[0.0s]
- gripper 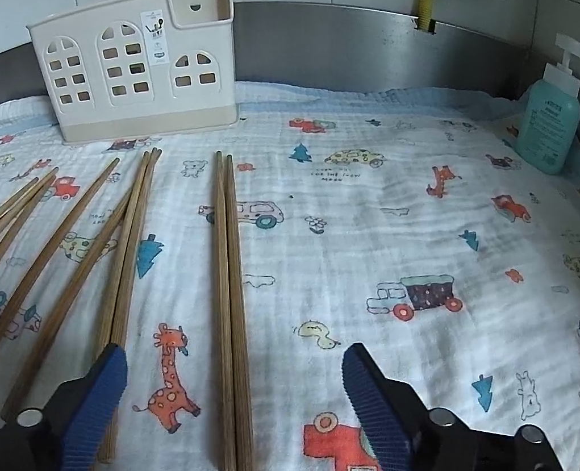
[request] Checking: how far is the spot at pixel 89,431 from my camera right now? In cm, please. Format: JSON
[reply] {"value_cm": 6.6}
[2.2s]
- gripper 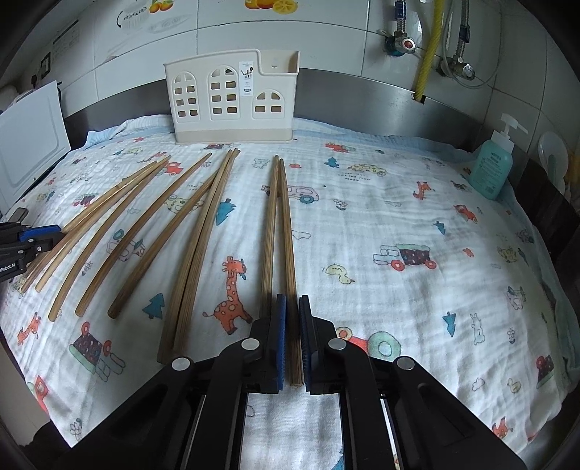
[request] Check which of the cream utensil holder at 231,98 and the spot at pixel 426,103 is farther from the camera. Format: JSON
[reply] {"value": "spot at pixel 426,103"}
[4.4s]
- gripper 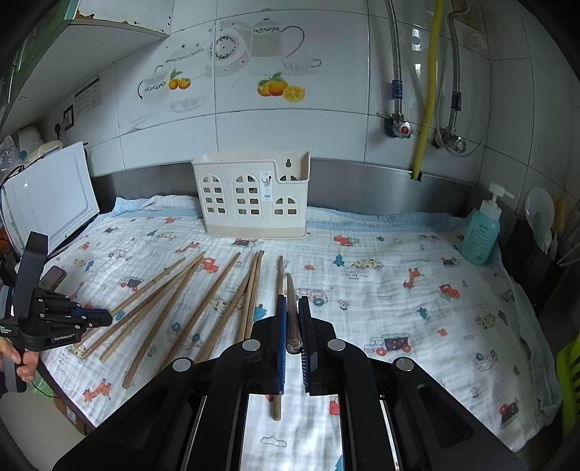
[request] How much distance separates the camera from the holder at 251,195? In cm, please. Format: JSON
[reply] {"value_cm": 34.9}
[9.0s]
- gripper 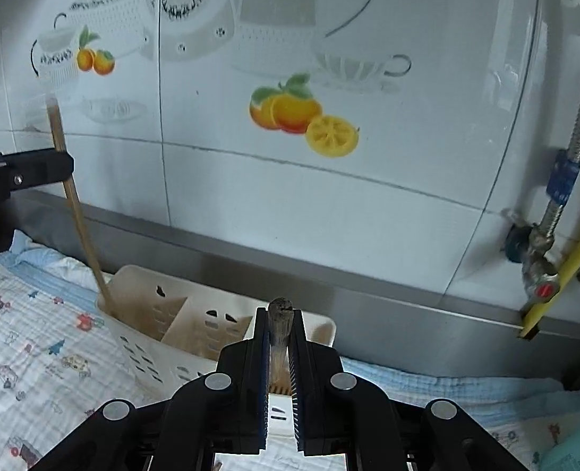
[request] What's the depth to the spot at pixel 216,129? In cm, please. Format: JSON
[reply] {"value_cm": 29.8}
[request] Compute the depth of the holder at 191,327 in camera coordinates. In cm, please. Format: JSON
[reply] {"value_cm": 27.9}
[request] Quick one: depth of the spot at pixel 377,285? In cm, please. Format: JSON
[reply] {"value_cm": 33.7}
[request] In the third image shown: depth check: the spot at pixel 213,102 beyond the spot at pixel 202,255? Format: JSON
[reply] {"value": true}
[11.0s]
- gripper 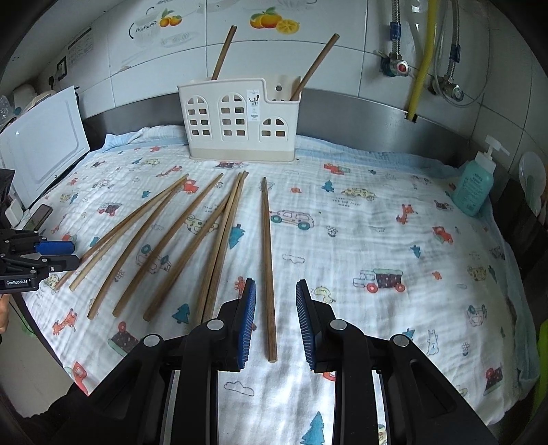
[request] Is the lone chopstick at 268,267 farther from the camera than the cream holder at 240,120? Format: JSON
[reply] {"value": false}
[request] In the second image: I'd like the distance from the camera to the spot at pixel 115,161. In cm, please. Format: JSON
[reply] {"value_cm": 27.1}
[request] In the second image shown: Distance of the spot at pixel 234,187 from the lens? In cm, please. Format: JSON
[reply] {"value_cm": 21.0}
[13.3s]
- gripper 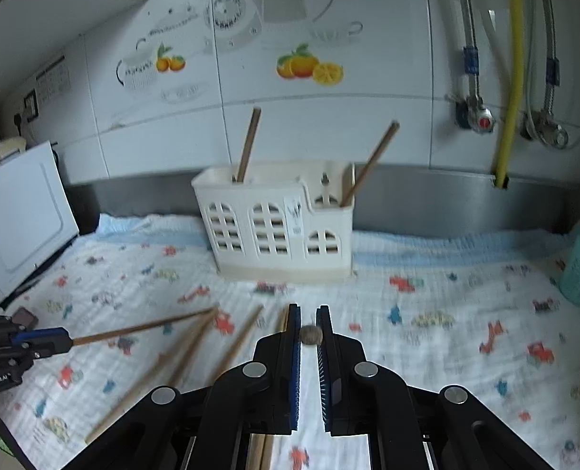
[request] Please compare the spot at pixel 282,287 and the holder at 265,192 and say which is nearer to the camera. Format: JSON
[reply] {"value": "holder at 265,192"}
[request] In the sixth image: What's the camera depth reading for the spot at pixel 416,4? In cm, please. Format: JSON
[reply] {"value_cm": 29.1}
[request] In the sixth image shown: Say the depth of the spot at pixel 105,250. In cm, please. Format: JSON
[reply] {"value_cm": 51.1}
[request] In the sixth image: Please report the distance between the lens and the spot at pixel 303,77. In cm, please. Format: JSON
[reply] {"value_cm": 39.4}
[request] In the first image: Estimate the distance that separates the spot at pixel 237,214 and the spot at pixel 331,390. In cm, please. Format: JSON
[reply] {"value_cm": 12.9}
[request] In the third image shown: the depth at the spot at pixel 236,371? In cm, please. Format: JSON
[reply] {"value_cm": 6.3}
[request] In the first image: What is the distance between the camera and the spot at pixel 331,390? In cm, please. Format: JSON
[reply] {"value_cm": 14.2}
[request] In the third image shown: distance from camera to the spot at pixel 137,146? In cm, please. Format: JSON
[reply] {"value_cm": 46.9}
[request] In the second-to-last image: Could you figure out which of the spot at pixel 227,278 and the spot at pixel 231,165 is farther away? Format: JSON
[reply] {"value": "spot at pixel 231,165"}
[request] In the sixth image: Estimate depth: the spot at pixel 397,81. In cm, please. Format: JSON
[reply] {"value_cm": 36.2}
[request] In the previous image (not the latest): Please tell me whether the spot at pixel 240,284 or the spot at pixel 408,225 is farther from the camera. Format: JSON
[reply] {"value": "spot at pixel 408,225"}
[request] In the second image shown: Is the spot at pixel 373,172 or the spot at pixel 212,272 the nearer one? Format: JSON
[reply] {"value": "spot at pixel 212,272"}
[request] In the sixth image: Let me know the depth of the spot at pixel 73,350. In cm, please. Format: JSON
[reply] {"value_cm": 29.1}
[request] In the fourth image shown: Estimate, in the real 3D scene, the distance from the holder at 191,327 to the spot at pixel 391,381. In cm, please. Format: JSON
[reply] {"value_cm": 24.7}
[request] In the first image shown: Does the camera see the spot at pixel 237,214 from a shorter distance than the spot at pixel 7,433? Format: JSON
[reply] {"value": false}
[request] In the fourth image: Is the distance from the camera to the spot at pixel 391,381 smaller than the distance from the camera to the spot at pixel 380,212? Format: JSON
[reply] {"value": false}
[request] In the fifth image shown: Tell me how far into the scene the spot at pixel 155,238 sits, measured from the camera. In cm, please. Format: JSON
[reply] {"value_cm": 21.6}
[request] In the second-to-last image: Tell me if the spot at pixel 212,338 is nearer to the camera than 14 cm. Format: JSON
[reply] {"value": true}
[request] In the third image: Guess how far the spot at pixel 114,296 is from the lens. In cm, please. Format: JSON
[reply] {"value_cm": 26.2}
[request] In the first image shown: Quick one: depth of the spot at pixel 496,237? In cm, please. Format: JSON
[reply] {"value_cm": 22.4}
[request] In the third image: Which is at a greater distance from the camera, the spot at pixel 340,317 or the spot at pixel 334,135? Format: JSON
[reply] {"value": "spot at pixel 334,135"}
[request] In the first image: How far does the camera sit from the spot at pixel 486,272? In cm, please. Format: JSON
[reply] {"value_cm": 19.8}
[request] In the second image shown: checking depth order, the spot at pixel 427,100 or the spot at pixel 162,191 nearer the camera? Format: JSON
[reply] {"value": "spot at pixel 162,191"}
